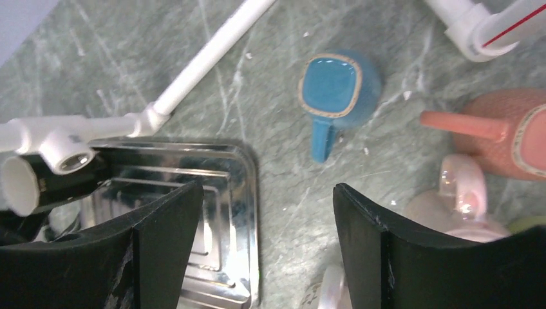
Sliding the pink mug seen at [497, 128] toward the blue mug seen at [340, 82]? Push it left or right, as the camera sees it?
Left.

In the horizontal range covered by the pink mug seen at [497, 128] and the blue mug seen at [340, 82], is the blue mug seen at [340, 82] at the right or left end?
Left.

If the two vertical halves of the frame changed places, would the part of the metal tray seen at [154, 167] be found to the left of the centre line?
No.

